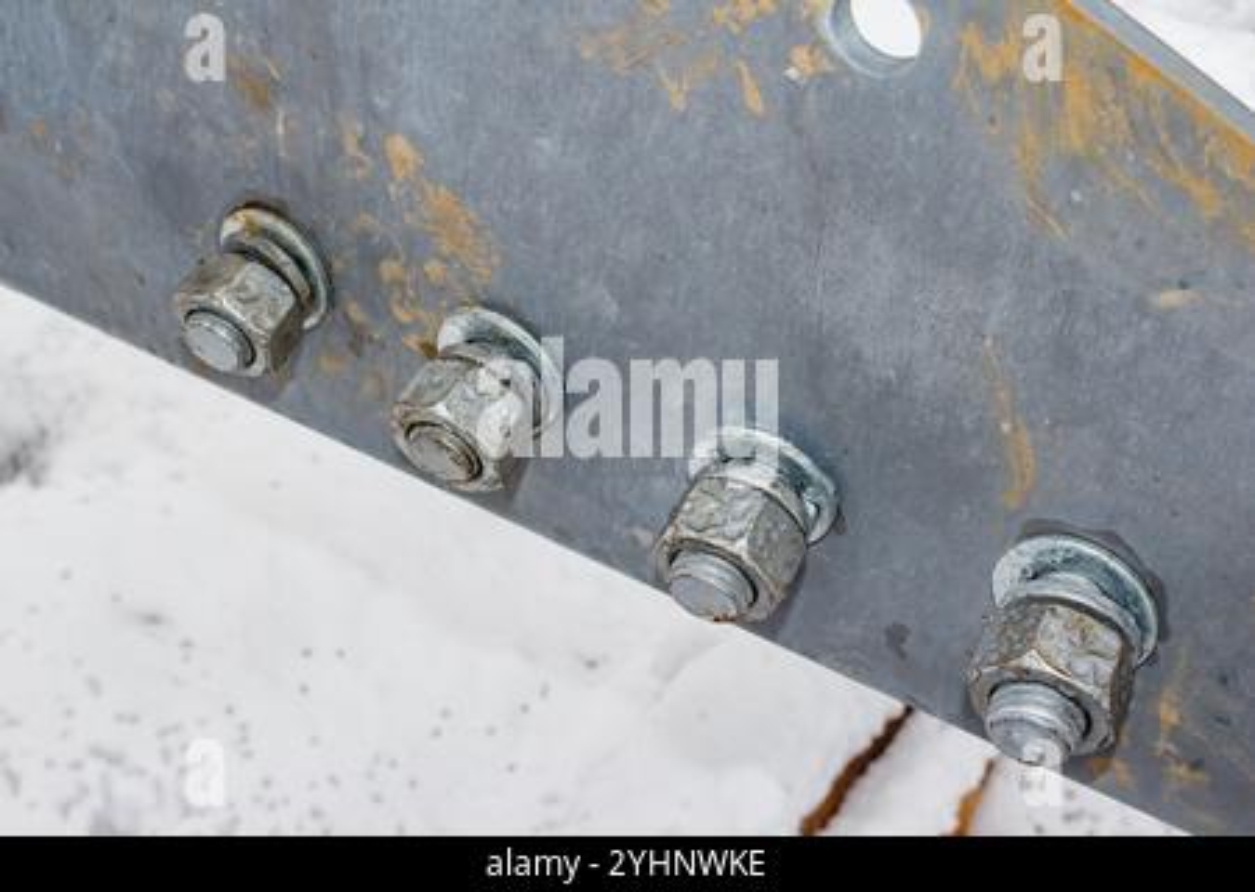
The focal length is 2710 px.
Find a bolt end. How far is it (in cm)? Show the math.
Location: (1033, 723)
Endpoints: (988, 706), (1080, 740)
Apparent size = sqrt((1080 - 988)^2 + (740 - 706)^2) = 98 px
Physical size ≈ 2.0 cm
Distance from the camera = focal length * physical size / apparent size = 2710 * 2.0 / 98 = 55.3 cm
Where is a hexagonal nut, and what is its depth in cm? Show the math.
Location: (1058, 662)
Endpoints: (985, 631), (1130, 692)
Apparent size = sqrt((1130 - 985)^2 + (692 - 631)^2) = 157 px
Physical size ≈ 3.2 cm
Distance from the camera = focal length * physical size / apparent size = 2710 * 3.2 / 157 = 55.2 cm
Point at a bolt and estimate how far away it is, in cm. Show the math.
Location: (1061, 648)
Endpoints: (1030, 762), (1086, 539)
Apparent size = sqrt((1086 - 1030)^2 + (762 - 539)^2) = 230 px
Physical size ≈ 4.7 cm
Distance from the camera = focal length * physical size / apparent size = 2710 * 4.7 / 230 = 55.4 cm
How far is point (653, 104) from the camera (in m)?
0.547
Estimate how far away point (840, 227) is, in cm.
54.2
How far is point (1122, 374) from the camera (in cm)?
53.2
